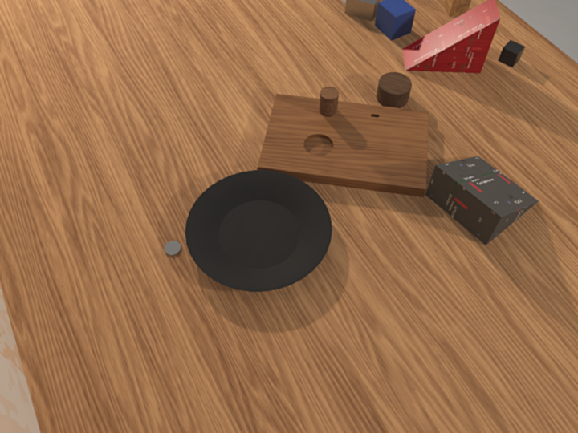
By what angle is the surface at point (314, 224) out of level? 22 deg
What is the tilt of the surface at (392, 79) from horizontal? 0 deg
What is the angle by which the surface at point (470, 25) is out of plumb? 50 deg
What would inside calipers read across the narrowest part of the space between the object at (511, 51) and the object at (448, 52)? 3.2 cm
